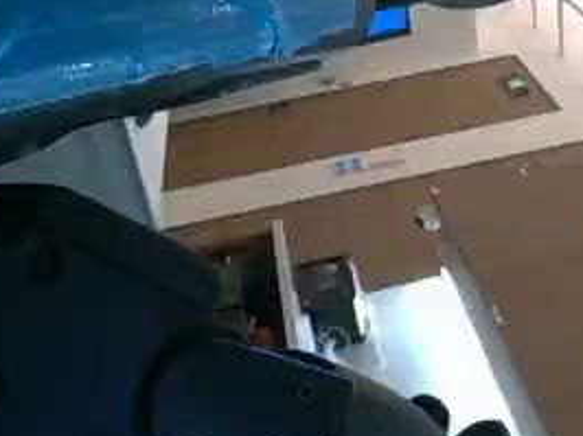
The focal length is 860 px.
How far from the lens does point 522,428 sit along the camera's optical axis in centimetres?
252.7

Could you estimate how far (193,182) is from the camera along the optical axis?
409.1 cm

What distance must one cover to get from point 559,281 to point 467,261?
35.0 centimetres

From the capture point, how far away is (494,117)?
424.7 centimetres

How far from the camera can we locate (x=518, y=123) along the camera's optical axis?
4148 mm

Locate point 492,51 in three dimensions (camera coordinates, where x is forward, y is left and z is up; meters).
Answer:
(4.935, -1.169, 0.967)

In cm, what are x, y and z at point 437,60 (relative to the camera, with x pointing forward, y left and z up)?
(491.4, -84.3, 90.5)

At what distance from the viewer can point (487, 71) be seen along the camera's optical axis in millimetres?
4722

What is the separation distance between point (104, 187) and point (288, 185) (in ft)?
9.277

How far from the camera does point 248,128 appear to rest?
4.477 meters

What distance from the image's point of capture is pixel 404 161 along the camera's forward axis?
13.001 ft

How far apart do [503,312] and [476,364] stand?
0.201 m

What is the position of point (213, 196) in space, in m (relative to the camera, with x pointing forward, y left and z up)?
(3.943, 0.340, 0.096)

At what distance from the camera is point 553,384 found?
2.534 m

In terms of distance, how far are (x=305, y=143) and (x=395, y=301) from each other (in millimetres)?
1258

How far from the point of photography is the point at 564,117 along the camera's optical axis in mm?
4160

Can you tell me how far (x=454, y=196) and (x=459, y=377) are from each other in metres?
0.931
